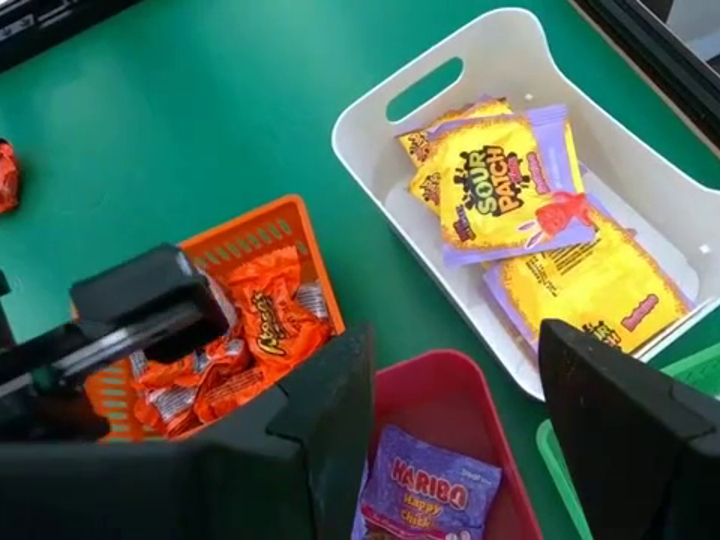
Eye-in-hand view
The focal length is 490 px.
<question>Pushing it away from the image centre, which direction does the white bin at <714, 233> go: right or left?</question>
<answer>right</answer>
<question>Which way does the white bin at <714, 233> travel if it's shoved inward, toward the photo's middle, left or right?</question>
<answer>left</answer>
